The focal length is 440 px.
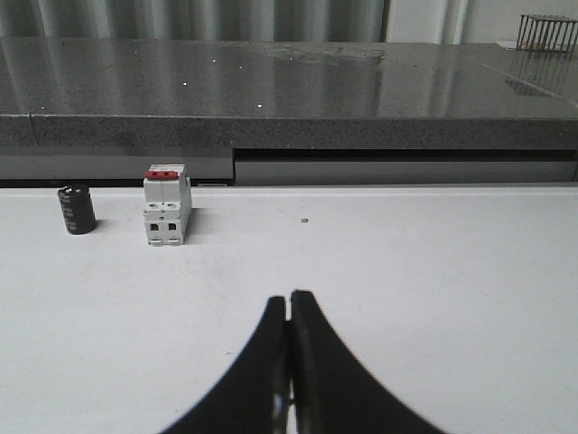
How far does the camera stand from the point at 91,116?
0.52 meters

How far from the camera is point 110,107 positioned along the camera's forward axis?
1.791ft

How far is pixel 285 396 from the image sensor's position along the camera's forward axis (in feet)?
0.26

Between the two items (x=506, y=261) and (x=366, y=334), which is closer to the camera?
(x=366, y=334)

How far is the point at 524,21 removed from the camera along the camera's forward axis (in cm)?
104.0

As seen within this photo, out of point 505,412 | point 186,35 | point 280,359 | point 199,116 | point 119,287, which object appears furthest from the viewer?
point 186,35

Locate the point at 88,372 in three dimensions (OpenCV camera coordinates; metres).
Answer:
(-0.140, 0.117, 0.317)

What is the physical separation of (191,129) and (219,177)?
83 mm

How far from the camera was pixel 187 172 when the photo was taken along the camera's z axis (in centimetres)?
58.0

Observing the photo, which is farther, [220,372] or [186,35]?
[186,35]

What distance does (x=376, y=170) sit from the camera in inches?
23.20

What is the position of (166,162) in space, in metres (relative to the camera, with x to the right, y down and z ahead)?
(-0.150, -0.056, 0.561)

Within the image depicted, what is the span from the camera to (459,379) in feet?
1.04

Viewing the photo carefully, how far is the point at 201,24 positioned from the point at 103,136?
0.58m

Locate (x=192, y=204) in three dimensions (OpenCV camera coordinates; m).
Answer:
(-0.112, -0.002, 0.534)

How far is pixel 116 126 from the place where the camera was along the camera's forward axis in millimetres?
521

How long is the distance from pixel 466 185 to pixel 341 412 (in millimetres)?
582

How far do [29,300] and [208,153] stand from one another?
0.872ft

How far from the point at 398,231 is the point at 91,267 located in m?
0.32

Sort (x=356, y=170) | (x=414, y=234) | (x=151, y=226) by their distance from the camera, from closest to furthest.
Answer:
(x=151, y=226) < (x=414, y=234) < (x=356, y=170)

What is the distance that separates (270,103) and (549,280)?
0.37 meters

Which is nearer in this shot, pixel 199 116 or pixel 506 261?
pixel 506 261

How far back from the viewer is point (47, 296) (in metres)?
0.39
